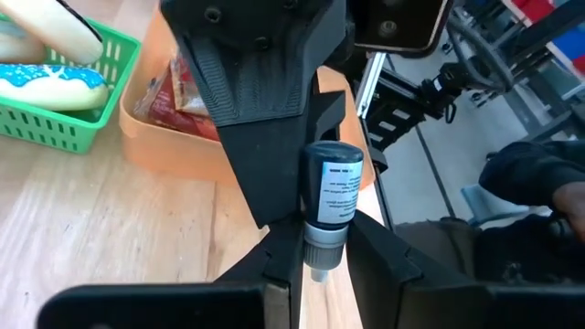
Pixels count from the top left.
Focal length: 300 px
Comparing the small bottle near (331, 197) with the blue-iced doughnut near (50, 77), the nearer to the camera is the small bottle.
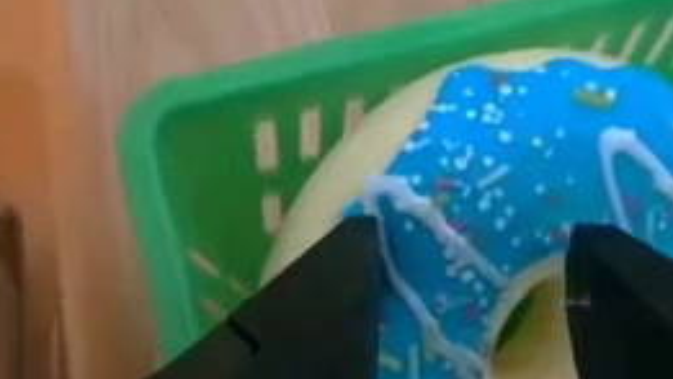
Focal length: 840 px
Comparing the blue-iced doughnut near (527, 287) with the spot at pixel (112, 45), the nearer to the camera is the blue-iced doughnut near (527, 287).
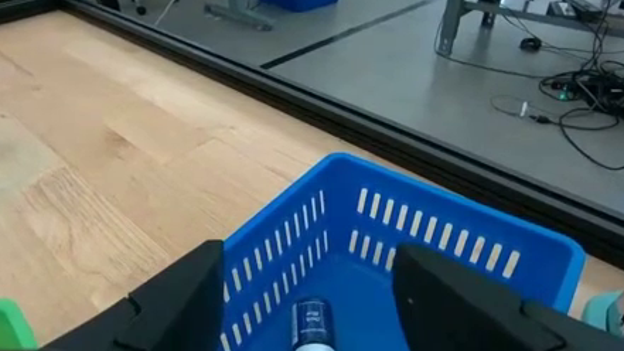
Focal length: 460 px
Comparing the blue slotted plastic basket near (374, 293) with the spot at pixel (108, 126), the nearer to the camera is the blue slotted plastic basket near (374, 293).
